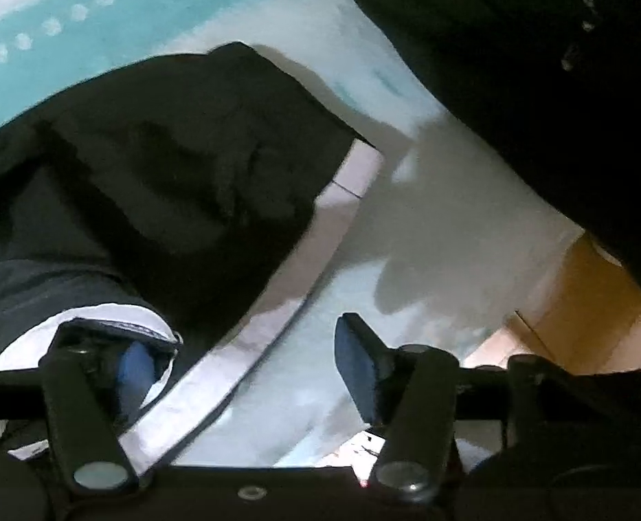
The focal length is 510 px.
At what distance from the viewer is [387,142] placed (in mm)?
251

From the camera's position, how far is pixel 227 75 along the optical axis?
23.3 cm

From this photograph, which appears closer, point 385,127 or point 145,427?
point 145,427

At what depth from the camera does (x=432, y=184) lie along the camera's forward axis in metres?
0.25

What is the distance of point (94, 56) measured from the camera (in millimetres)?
246

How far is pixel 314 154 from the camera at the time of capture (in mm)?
220

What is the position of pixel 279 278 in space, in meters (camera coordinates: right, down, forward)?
(-0.017, 0.007, 0.210)

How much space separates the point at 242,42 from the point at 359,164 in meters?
0.11

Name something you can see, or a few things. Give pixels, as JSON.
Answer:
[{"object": "white-striped hem", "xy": [113, 317]}]

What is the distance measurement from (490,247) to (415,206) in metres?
0.04

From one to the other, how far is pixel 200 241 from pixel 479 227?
0.13 meters

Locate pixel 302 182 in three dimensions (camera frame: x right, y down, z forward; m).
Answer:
(-0.007, -0.033, 0.217)

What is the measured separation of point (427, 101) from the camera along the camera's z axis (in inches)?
10.24

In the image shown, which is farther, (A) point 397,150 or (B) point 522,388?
(A) point 397,150

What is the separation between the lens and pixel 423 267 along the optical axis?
23.8 centimetres

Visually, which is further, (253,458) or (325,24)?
(325,24)

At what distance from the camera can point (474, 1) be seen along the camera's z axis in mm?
176

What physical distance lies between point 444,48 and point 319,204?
0.302 feet
